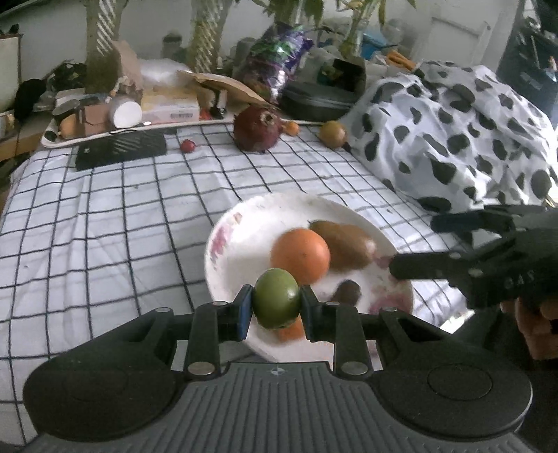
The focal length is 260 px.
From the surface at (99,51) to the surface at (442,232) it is 0.656 meters.
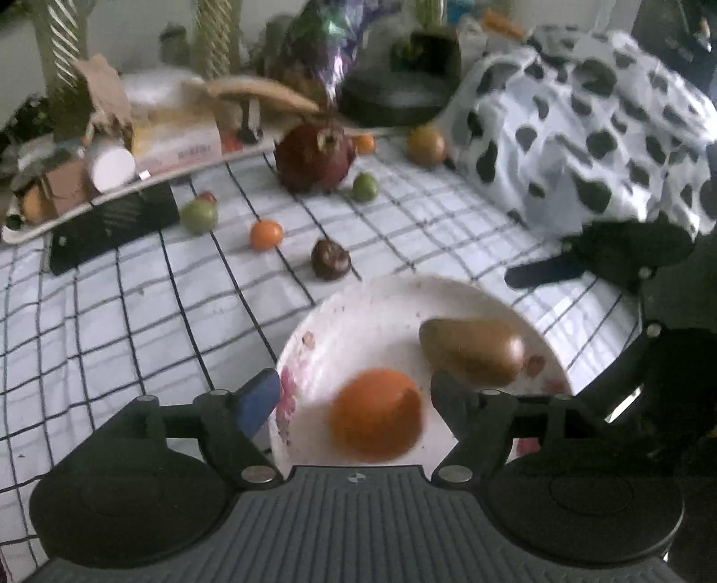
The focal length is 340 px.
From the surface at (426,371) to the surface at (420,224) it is 0.164 meters.
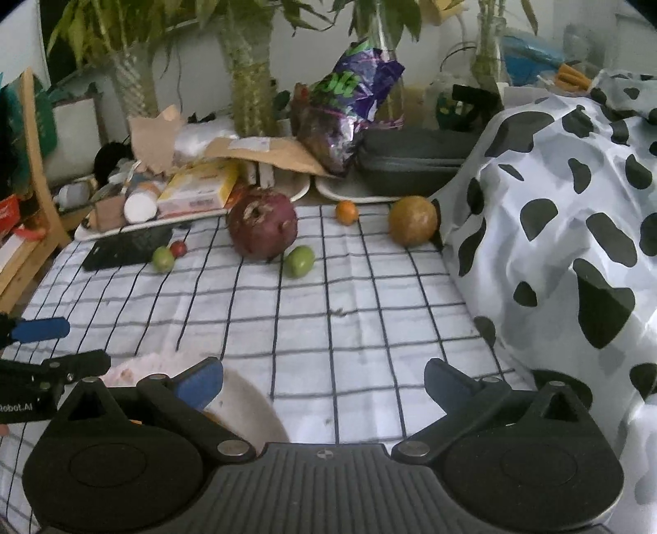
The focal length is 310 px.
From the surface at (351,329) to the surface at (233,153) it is 0.272 meters.
